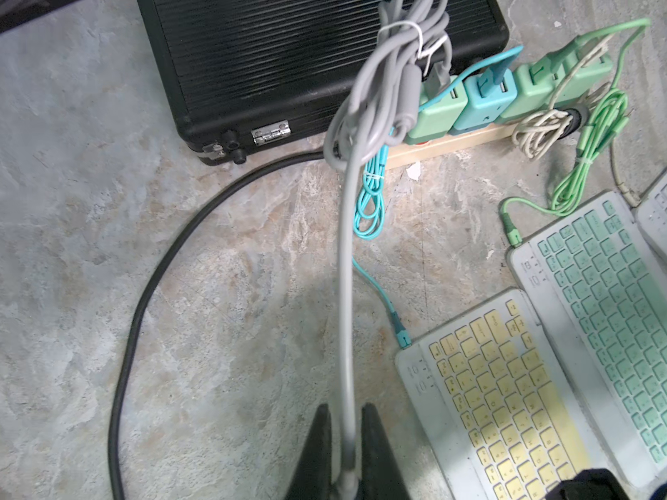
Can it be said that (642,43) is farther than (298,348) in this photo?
Yes

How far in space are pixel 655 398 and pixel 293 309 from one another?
376 millimetres

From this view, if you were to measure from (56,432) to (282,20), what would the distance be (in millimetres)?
376

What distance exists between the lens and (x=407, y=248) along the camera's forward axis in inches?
10.98

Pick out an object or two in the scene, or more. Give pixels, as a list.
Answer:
- thin grey charging cable (344, 303)

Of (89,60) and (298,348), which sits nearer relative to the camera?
(298,348)

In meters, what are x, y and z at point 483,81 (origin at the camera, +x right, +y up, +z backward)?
(0.115, 0.121, -0.211)

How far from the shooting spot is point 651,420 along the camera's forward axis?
263 millimetres

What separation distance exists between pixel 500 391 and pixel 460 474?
0.267 ft

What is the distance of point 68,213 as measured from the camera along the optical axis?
270 mm

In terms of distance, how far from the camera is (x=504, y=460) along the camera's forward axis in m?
0.255

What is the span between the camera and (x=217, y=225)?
10.78 inches

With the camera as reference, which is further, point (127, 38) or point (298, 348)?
point (127, 38)

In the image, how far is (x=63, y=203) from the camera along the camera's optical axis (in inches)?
10.66

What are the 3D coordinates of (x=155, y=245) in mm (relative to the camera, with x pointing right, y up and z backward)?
(-165, 4, -270)

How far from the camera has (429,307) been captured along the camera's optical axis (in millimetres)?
273

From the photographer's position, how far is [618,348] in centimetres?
27.2

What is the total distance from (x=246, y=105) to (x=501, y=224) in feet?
0.865
